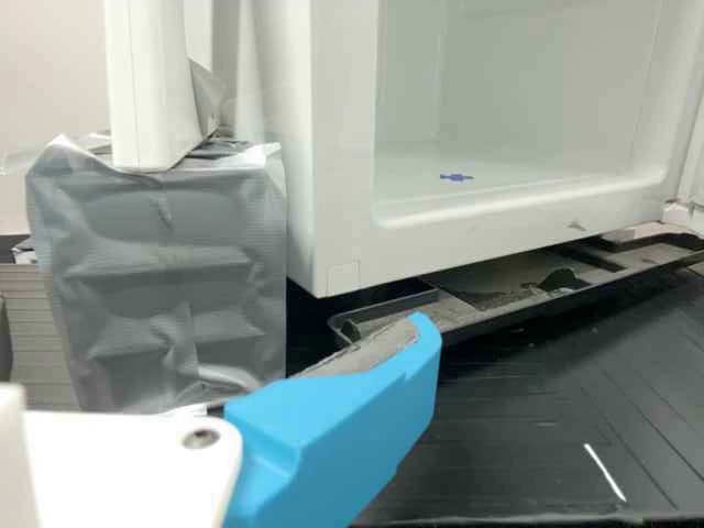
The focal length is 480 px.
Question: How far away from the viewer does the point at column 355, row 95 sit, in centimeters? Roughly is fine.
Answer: roughly 22cm

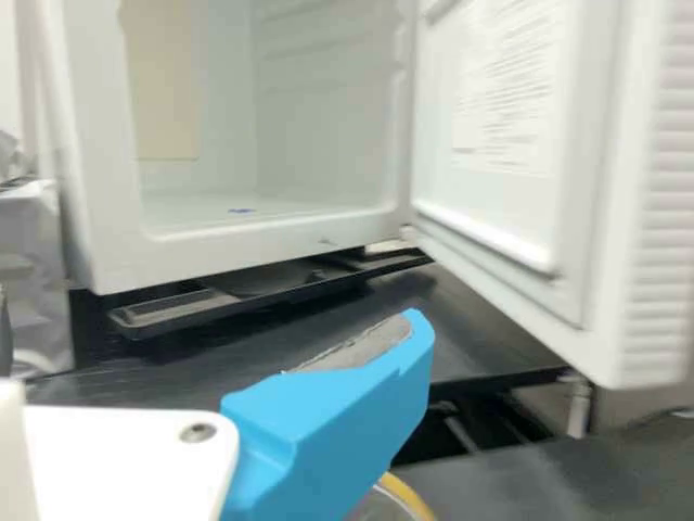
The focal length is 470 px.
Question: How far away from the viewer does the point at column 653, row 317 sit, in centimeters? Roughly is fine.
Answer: roughly 20cm

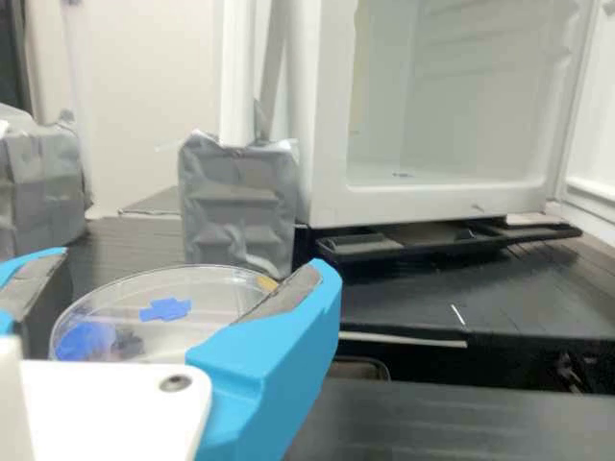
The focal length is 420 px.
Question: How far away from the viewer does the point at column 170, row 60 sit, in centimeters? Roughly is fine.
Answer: roughly 114cm

